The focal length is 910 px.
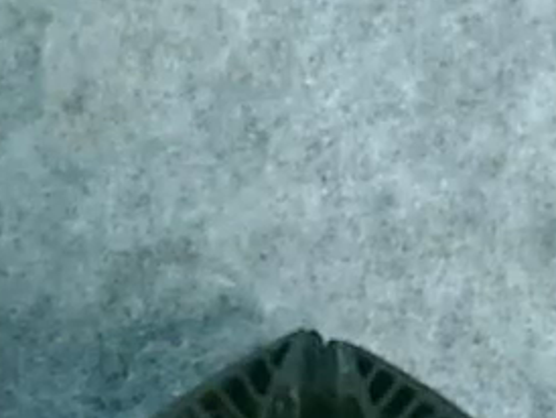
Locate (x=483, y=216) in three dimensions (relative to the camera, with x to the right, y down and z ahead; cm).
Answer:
(3.1, 0.1, 13.5)

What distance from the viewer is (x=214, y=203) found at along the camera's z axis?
0.14m

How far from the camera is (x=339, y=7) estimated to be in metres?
0.14

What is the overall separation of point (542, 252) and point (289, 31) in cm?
5.3

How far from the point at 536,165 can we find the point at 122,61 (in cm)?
6.8

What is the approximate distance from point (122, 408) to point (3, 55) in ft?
0.20

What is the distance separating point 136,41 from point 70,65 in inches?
0.46

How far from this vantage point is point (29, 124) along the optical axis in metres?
0.15

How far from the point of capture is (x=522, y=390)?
13.1 centimetres

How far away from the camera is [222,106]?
146mm

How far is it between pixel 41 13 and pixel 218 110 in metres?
0.04

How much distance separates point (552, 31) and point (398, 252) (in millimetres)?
41

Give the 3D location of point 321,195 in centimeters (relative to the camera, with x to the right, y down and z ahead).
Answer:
(0.7, -0.2, 14.0)

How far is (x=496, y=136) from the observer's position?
5.34 inches

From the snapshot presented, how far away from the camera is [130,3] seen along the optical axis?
152mm

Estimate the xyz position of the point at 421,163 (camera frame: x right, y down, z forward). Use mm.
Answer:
(22, -7, 138)

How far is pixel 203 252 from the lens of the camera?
144 millimetres

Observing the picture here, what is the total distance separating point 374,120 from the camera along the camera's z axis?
0.460 feet
